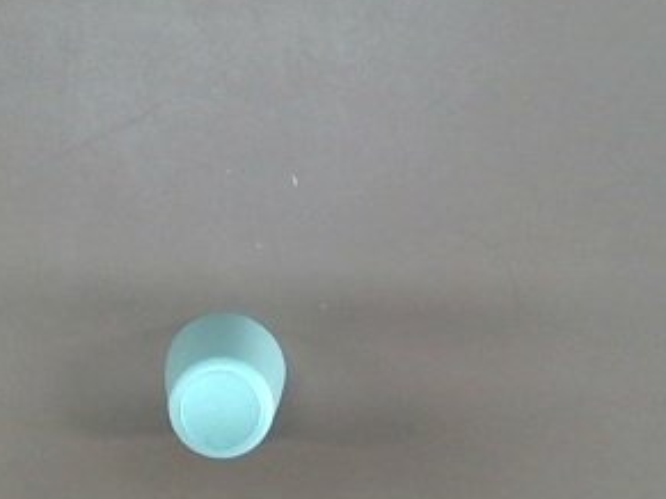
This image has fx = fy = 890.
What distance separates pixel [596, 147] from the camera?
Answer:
Depth: 55.8 cm.
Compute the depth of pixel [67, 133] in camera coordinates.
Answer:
That's 52.7 cm.
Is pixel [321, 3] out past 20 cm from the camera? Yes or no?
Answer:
yes
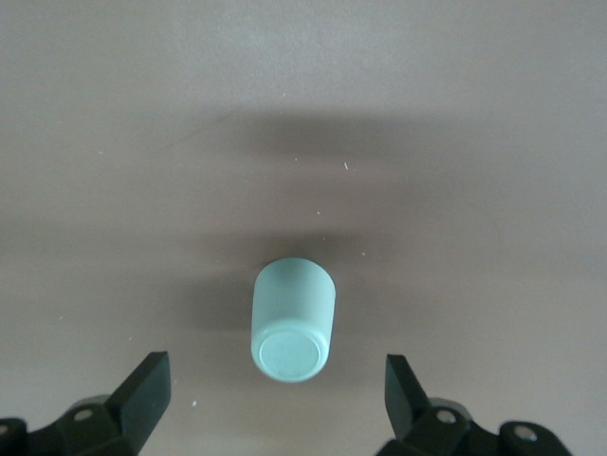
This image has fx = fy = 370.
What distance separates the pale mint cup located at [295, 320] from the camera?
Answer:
Depth: 26.2 cm.
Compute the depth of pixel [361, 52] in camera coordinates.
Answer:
That's 26.1 cm.
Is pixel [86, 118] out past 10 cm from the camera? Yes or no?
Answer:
yes
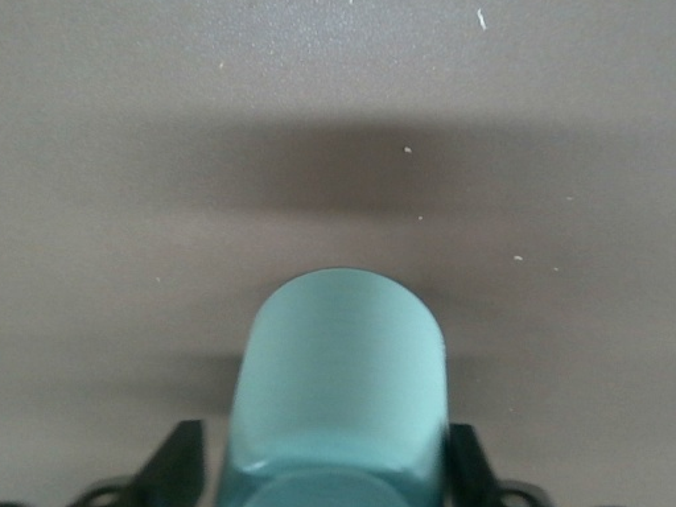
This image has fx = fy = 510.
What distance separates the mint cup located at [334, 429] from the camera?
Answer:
Depth: 12.0 cm.
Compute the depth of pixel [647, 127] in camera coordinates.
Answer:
That's 16.1 cm.
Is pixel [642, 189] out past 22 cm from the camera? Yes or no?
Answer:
no
